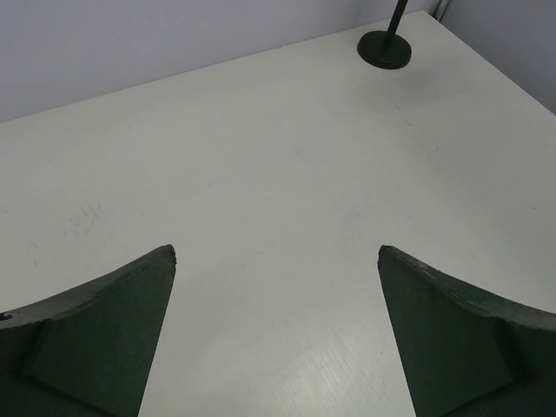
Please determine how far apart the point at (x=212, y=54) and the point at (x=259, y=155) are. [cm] They're about 24.0 cm apart.
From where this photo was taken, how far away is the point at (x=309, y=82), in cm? It's roughly 63.9 cm from the lens.
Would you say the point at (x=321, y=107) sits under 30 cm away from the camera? No
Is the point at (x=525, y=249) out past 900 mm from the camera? No
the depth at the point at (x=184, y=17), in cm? That's 54.8 cm.
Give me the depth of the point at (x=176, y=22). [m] It's roughly 0.547 m from the lens.
